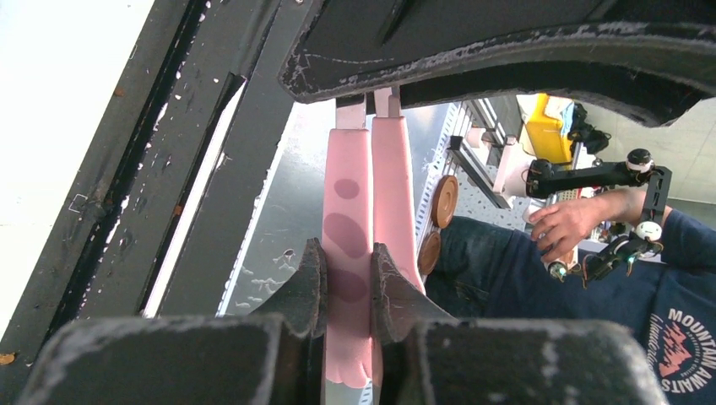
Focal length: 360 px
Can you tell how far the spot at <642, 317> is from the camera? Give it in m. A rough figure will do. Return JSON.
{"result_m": 0.71}
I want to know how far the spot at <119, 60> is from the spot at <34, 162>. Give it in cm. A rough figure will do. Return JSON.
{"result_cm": 9}
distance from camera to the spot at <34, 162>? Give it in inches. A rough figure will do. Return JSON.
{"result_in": 9}
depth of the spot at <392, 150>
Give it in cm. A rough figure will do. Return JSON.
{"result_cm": 15}
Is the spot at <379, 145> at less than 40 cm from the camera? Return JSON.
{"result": true}
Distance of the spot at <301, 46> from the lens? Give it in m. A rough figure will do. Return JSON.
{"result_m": 0.11}
